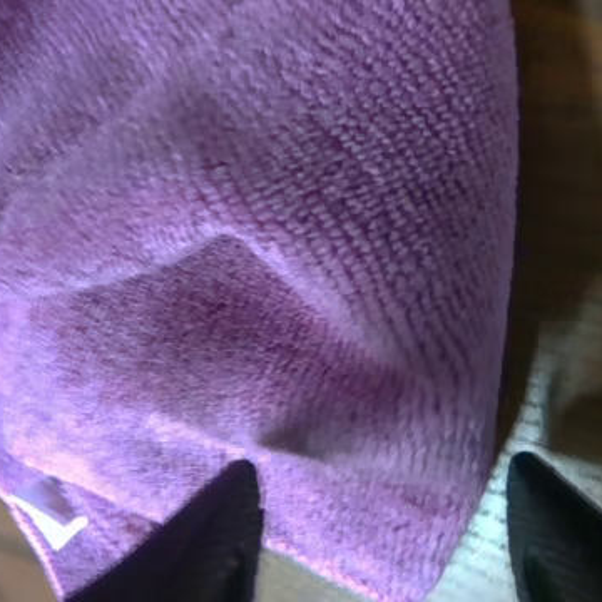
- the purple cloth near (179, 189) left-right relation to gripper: left
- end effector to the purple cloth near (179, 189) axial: 1.0 cm
